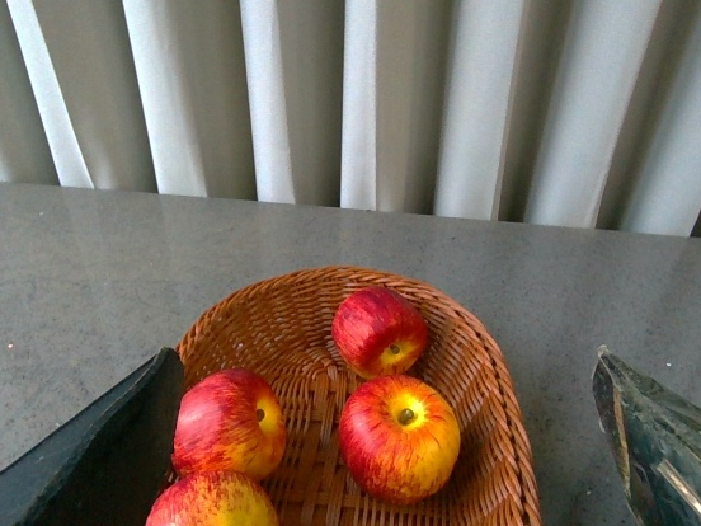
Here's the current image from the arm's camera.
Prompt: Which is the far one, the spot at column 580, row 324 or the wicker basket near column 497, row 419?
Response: The spot at column 580, row 324.

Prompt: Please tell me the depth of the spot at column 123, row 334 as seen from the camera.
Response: About 47 centimetres.

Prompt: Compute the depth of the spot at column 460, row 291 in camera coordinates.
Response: About 54 centimetres.

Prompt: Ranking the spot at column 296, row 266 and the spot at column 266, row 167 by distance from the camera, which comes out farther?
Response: The spot at column 266, row 167.

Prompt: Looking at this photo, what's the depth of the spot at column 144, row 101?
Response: About 65 centimetres.

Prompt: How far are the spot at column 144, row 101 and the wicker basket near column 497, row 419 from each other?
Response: About 58 centimetres.

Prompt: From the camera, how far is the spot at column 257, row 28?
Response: About 57 centimetres.

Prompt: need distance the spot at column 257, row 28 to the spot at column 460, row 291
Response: About 37 centimetres.

